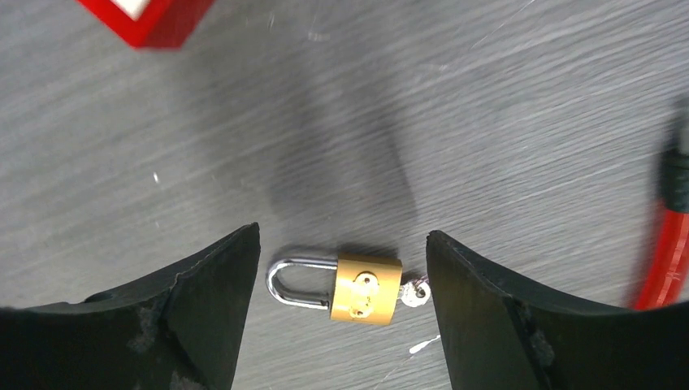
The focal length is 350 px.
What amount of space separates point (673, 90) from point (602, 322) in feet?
0.510

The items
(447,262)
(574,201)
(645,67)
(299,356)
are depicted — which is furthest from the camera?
(299,356)

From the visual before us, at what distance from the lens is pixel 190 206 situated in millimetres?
166

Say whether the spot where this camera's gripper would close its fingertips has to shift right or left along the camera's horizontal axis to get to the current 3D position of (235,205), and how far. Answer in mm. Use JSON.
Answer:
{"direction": "left", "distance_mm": 49}

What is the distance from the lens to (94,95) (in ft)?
0.481

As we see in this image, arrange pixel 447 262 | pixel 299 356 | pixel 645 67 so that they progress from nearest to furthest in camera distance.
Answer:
1. pixel 447 262
2. pixel 645 67
3. pixel 299 356

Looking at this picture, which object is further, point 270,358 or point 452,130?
point 270,358

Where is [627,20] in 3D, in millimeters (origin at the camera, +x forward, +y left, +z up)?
(136, -110, 69)

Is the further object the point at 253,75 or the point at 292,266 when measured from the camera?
the point at 292,266

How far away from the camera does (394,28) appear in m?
0.137

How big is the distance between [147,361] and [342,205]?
108mm

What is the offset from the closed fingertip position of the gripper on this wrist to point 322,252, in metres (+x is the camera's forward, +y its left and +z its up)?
(0.026, 0.009, -0.011)

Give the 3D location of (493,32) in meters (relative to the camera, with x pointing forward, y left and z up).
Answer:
(0.138, -0.058, 0.065)

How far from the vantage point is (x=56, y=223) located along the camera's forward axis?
16.9cm

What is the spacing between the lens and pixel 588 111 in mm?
150

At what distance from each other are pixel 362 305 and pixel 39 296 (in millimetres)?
173

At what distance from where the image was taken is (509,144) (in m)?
0.155

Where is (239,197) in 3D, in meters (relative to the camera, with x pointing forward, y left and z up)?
(0.164, 0.050, 0.000)

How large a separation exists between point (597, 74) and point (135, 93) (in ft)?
0.632

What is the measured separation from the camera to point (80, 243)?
0.174 metres

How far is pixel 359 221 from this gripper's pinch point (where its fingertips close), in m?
0.022

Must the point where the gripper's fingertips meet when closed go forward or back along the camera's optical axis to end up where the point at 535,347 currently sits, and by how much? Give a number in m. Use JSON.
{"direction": "back", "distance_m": 0.086}

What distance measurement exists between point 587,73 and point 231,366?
0.582 feet

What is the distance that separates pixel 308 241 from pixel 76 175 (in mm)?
111

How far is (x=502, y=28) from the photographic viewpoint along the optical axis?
137 mm

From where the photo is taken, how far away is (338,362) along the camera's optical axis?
8.04 inches

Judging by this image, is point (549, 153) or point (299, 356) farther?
point (299, 356)
